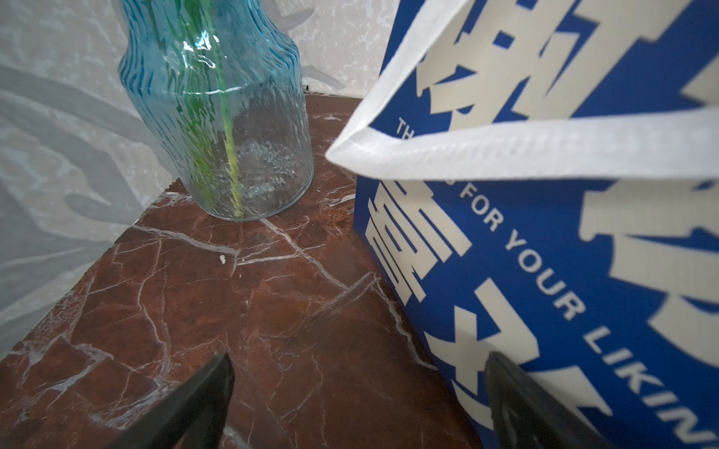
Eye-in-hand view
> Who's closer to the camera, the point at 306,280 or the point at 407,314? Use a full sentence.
For the point at 306,280 versus the point at 407,314, closer to the camera is the point at 407,314.
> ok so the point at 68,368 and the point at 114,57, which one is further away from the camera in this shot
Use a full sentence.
Comparing how far the point at 68,368 and the point at 114,57 are from the camera, the farther is the point at 114,57.
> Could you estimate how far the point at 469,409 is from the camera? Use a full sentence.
The point at 469,409 lies at roughly 122 millimetres from the camera.
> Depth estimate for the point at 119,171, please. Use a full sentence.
The camera is separated from the point at 119,171 by 253 millimetres.
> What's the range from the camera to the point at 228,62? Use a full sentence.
From where the picture was taken, the point at 228,62 is about 162 millimetres away.
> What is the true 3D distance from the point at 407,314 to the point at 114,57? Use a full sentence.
distance from the point at 407,314 to the point at 114,57 is roughly 336 millimetres
